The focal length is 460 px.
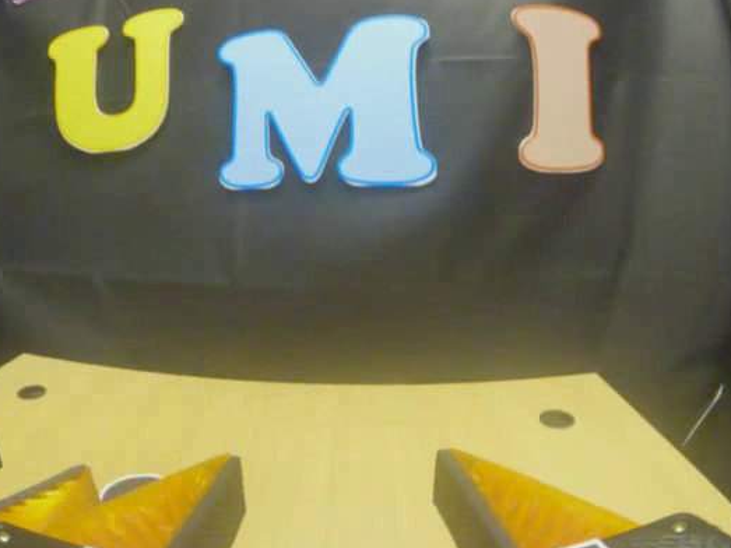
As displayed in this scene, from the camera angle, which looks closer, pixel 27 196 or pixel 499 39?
pixel 499 39

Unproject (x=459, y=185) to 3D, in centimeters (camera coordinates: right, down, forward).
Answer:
(13.9, -14.7, 64.5)

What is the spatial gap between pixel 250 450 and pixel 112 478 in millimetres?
190

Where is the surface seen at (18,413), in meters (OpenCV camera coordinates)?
(-0.533, 0.253, 0.513)

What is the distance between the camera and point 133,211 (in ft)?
2.426

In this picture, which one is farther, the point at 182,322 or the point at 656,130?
the point at 182,322

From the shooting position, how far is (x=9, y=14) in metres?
0.627

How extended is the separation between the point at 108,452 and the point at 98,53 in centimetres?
79.7

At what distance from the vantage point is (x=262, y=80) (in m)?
0.657

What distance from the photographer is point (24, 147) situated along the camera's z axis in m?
0.718

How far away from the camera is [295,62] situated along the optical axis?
63.8 centimetres

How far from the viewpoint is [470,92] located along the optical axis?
60.8cm

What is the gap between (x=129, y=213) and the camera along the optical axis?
0.741 m

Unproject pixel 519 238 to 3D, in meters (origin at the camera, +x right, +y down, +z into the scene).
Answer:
(0.235, -0.060, 0.659)

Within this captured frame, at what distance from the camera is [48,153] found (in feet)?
2.358

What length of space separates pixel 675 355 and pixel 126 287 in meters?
1.035

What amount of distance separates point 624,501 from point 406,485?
0.874 ft

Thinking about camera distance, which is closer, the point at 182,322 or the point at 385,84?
the point at 385,84

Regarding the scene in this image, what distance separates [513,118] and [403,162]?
186 mm

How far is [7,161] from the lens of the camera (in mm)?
727

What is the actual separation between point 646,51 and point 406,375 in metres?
0.760
